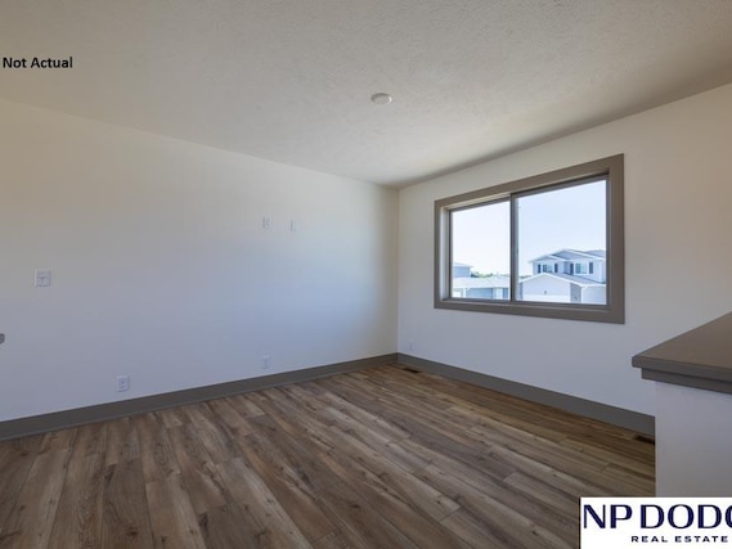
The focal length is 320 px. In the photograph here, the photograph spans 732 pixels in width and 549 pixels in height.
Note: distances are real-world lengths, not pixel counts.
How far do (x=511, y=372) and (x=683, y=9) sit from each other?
285cm

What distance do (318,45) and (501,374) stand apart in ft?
10.7

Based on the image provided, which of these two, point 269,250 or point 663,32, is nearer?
point 663,32

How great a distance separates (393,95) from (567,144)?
173 cm

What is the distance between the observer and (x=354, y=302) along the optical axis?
420 centimetres

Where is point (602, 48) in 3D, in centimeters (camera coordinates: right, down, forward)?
(133, -127, 177)

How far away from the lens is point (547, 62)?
190cm

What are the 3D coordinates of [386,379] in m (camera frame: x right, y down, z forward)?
(0.25, 1.26, 3.77)

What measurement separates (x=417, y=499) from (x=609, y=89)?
9.42ft

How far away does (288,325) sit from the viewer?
3.65 meters

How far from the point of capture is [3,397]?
2305mm

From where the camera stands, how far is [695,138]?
2213mm

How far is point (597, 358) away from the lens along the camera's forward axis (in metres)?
2.65

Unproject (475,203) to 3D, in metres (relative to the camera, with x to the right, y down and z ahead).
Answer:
(1.32, -0.85, 3.81)

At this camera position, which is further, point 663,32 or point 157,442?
point 157,442

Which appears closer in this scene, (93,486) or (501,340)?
(93,486)

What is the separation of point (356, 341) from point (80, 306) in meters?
2.81

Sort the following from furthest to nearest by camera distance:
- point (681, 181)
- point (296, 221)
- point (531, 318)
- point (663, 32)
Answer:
point (296, 221) > point (531, 318) > point (681, 181) > point (663, 32)

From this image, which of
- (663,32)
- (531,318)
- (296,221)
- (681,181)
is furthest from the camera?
(296,221)

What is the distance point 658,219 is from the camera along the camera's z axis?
2372 mm

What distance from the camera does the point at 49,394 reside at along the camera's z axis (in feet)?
8.02

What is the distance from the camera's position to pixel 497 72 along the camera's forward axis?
200 cm

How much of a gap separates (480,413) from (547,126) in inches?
100
